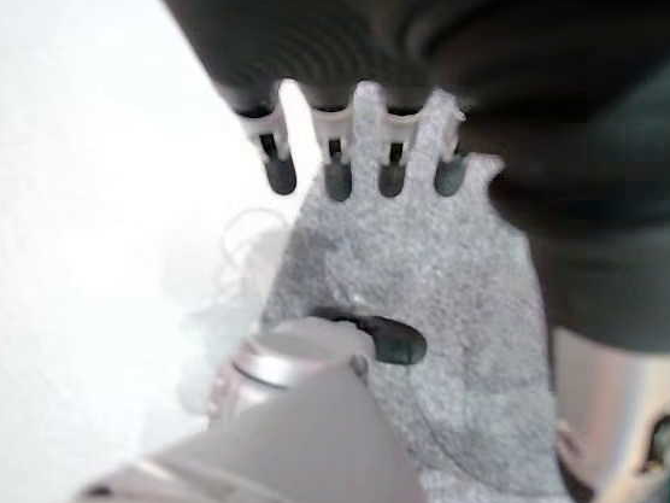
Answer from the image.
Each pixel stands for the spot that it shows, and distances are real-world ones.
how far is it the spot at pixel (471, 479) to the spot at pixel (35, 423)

approx 26.4 inches

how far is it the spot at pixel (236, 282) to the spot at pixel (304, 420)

approx 18.9 inches

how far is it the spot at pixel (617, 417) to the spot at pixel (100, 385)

approx 27.2 inches

